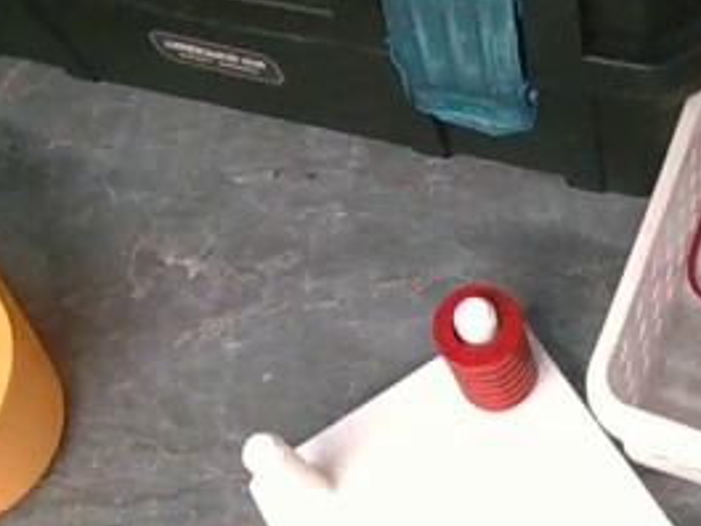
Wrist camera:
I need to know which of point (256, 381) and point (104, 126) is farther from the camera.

Point (104, 126)

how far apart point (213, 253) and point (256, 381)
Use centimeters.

About 6.5cm

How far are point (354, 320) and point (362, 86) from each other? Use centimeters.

About 9.4cm

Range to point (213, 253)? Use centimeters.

About 45.5cm

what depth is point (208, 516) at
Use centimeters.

About 40.3cm

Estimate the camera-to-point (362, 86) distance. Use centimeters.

About 40.2cm

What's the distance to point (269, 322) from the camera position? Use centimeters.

About 43.3cm

